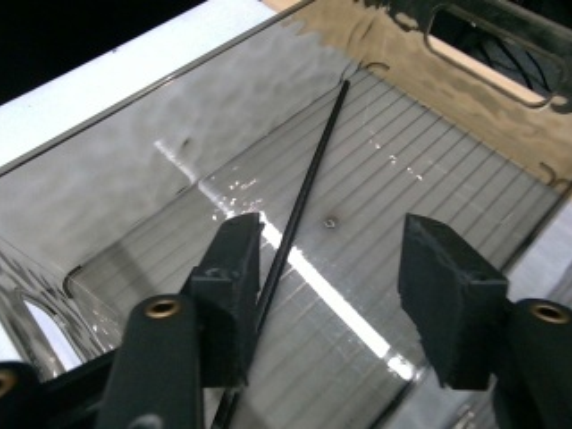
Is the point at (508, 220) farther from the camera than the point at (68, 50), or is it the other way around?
the point at (68, 50)
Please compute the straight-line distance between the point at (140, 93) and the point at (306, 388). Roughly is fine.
about 15cm
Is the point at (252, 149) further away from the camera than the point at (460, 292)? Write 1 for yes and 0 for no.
1
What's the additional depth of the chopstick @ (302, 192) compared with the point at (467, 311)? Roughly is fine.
about 16cm
